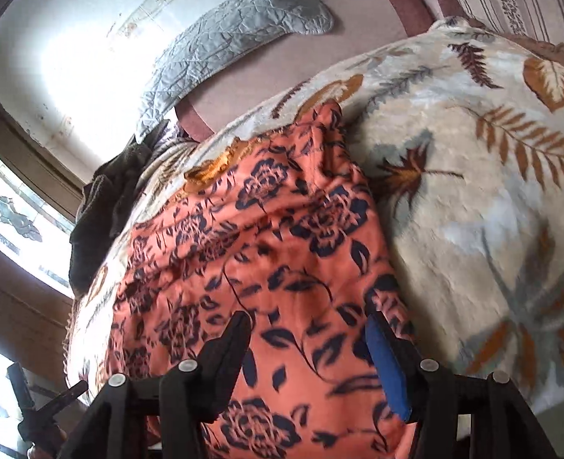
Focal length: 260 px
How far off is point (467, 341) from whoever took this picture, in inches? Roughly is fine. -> Roughly 5 in.
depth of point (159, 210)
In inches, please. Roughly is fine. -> Roughly 21 in.
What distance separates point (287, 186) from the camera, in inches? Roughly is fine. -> Roughly 11 in.
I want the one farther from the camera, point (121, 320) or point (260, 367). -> Point (121, 320).
